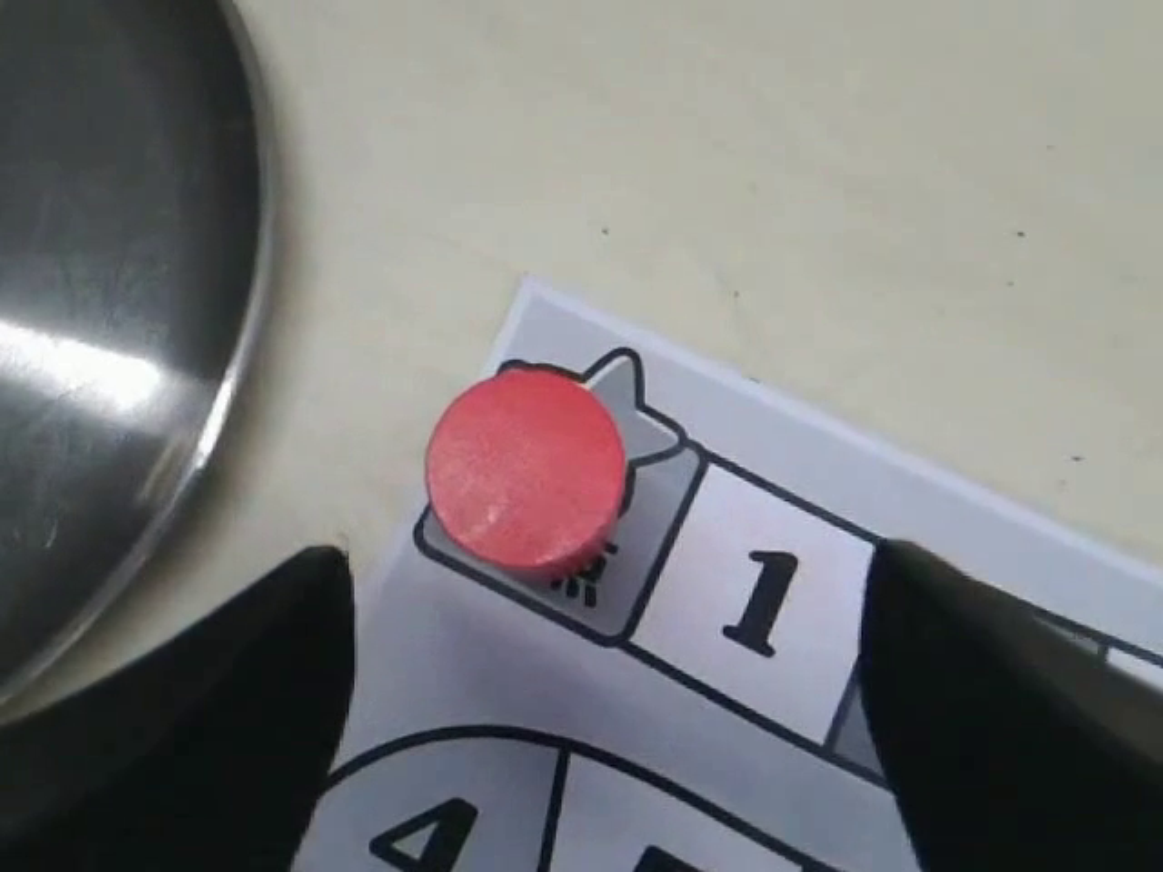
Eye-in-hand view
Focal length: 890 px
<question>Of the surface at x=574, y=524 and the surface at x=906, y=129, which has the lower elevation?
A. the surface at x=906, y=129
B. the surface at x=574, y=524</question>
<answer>A. the surface at x=906, y=129</answer>
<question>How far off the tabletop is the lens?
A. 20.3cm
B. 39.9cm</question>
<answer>A. 20.3cm</answer>
